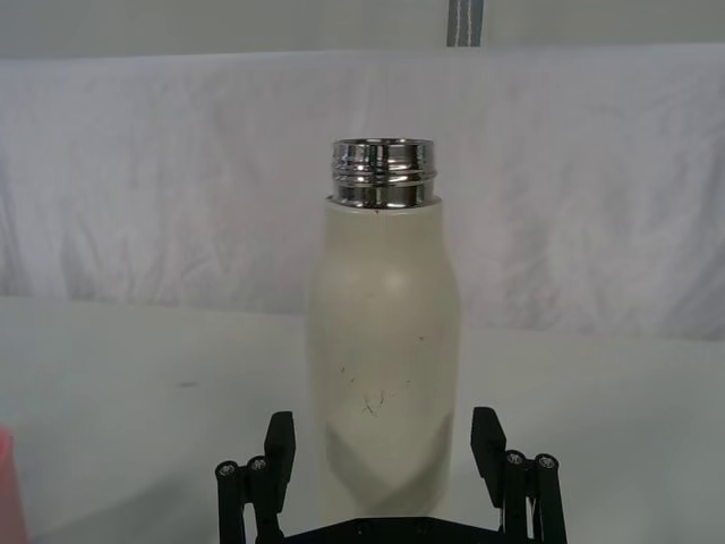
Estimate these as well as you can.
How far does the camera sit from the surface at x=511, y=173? ~524 mm
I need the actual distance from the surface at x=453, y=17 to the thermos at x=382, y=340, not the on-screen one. ~677 mm
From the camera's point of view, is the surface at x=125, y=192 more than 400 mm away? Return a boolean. true
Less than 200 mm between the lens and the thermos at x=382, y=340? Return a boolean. true
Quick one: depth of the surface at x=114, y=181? ~606 mm
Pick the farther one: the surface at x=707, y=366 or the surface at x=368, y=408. the surface at x=707, y=366
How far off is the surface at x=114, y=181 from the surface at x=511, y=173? ~521 mm
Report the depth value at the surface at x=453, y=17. ~676 mm
